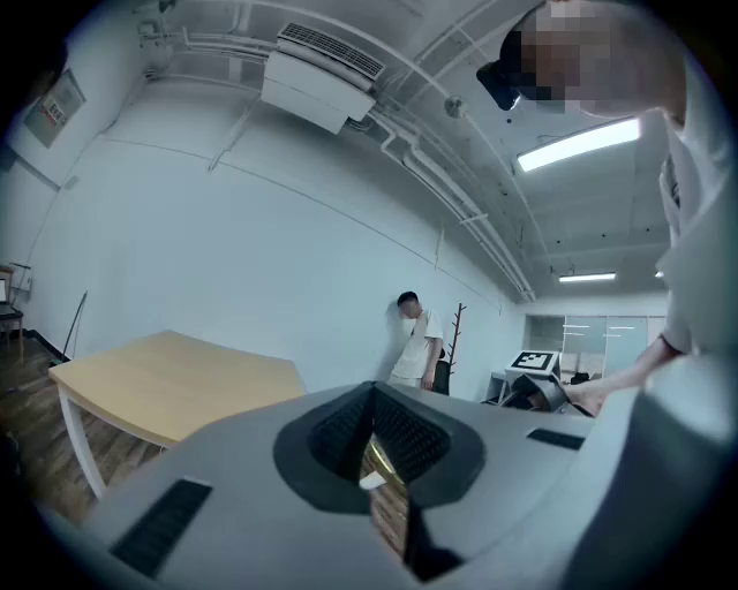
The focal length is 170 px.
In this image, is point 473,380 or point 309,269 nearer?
point 309,269

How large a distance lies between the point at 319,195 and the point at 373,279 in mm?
915

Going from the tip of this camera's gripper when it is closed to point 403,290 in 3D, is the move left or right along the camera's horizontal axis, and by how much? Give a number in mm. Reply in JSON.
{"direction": "right", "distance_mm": 348}

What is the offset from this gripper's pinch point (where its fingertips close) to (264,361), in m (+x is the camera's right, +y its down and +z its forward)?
(-0.731, 0.401, 0.945)

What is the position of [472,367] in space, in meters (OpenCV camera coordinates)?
(1.746, 1.220, 2.597)

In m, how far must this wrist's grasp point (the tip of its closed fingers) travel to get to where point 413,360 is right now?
1.658

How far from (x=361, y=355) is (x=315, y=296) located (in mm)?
696

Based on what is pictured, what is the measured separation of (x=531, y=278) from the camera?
9.837 feet

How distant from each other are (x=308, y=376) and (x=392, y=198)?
6.457 feet

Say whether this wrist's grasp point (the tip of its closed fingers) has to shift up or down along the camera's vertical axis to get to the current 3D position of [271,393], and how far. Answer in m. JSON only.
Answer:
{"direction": "down", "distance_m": 0.411}

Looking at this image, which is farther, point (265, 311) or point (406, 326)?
point (406, 326)

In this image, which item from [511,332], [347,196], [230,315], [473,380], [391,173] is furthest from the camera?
[511,332]

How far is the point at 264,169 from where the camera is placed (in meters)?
1.148

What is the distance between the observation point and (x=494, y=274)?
2.989 meters

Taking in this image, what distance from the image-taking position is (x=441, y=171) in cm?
136.3

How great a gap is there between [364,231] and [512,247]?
270.3 cm

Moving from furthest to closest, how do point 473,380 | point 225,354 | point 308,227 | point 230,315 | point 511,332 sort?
point 511,332
point 473,380
point 308,227
point 230,315
point 225,354

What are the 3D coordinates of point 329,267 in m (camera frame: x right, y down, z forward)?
(-0.342, -0.235, 1.445)

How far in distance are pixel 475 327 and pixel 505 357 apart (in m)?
1.975

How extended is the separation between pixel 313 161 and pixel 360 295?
134.6 centimetres

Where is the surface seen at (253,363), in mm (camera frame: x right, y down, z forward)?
(-743, 436, 951)

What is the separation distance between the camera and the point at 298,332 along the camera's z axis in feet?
4.322

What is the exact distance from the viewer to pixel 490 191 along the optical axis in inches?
85.16

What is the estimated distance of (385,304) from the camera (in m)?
1.719

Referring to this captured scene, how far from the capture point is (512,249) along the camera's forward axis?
2.519 metres

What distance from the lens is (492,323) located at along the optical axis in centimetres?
295.4
